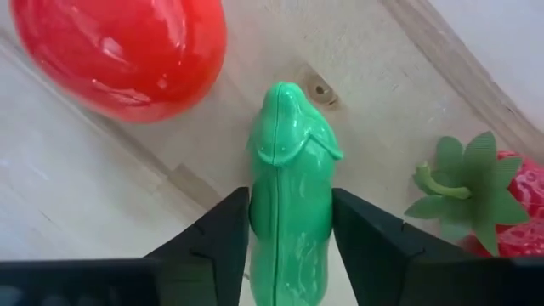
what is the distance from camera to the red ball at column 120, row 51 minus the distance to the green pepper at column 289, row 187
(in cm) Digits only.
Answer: -2.1
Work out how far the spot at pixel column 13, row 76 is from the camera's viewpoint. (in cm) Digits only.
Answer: 11.3
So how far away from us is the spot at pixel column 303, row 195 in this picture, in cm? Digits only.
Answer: 9.2
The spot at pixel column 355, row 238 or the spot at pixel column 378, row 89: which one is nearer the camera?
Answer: spot at pixel column 355, row 238
